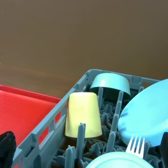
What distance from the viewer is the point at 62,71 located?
26.92 inches

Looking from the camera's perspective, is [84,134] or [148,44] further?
[148,44]

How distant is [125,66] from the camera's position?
0.592 metres

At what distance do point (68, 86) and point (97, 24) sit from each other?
259mm

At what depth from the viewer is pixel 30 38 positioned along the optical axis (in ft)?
2.212

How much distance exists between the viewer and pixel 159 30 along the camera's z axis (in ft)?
1.675

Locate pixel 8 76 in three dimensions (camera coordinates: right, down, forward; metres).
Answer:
(-0.317, -0.032, 0.643)

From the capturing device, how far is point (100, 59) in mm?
611

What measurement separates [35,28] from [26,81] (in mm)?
233

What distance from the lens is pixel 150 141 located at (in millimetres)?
239

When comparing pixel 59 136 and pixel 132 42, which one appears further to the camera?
pixel 132 42

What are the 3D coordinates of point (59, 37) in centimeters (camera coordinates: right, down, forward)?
(-9.9, -19.5, 62.9)

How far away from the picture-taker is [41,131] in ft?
0.763

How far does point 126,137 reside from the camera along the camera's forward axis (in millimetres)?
281

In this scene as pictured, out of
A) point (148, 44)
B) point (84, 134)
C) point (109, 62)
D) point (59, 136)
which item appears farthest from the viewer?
point (109, 62)

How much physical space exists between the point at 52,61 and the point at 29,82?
0.463 ft

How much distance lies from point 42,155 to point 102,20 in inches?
19.18
